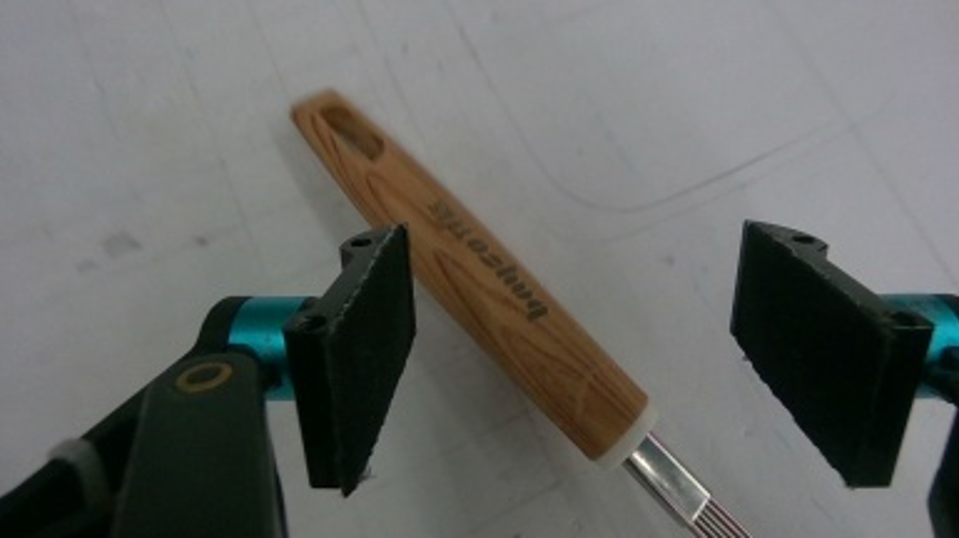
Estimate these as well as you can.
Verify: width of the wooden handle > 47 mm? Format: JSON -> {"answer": false}
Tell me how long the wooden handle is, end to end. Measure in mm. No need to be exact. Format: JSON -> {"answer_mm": 118}
